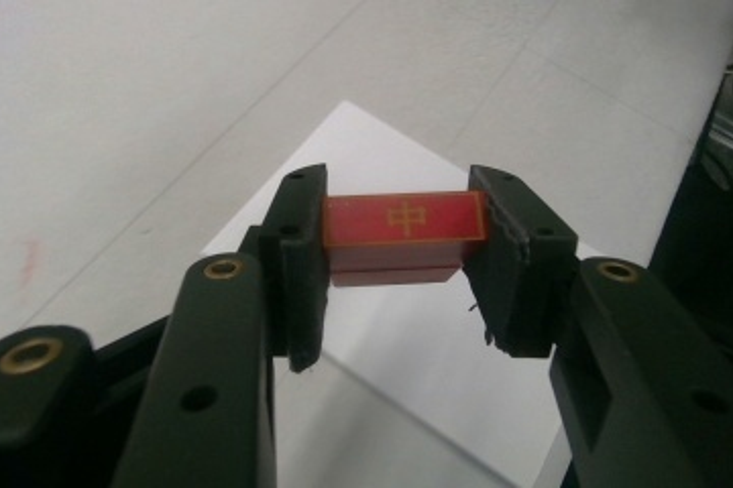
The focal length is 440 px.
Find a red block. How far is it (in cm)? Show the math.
Pixel: (400, 238)
Endpoints: (324, 242), (485, 235)
Size in pixels = √((485 - 324)² + (242 - 235)²) = 161 px
Physical size ≈ 2.9 cm
Depth = focal length · physical size / size in pixels = 440 · 2.9 / 161 = 7.9 cm
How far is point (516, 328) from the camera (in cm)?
7.4
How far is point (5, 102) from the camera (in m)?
0.21
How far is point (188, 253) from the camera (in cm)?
18.5
